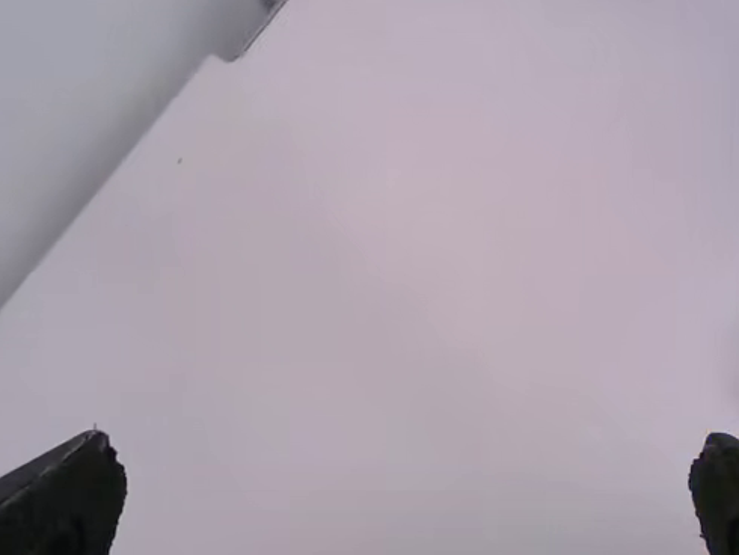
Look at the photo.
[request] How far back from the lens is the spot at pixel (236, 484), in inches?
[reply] It's 11.6 in away.
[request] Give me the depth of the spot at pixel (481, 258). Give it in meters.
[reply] 0.282 m.
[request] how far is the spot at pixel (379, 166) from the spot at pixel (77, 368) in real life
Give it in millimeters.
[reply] Approximately 225 mm.
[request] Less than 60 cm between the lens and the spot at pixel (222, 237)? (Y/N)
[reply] Y
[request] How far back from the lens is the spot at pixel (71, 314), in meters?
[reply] Looks like 0.395 m.
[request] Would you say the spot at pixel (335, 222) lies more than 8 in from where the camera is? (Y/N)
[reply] Y
